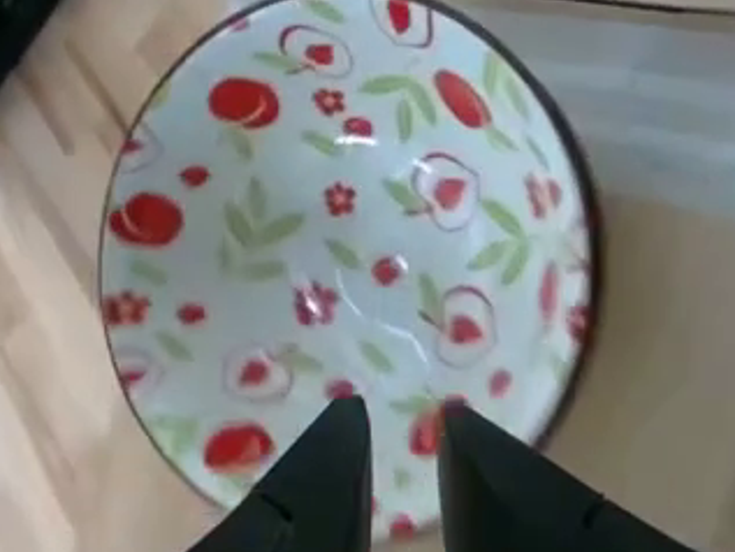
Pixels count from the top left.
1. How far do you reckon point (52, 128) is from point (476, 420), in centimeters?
The segment joining point (52, 128) and point (476, 420) has a length of 50 cm.
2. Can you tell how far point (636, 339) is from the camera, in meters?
Looking through the camera, point (636, 339) is about 0.20 m away.
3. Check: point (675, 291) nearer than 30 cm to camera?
Yes.
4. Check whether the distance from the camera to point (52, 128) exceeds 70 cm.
No.
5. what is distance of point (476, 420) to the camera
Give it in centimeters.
Point (476, 420) sits 10 cm from the camera.
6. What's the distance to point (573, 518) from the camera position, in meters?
Relative to the camera, point (573, 518) sits at a depth of 0.07 m.
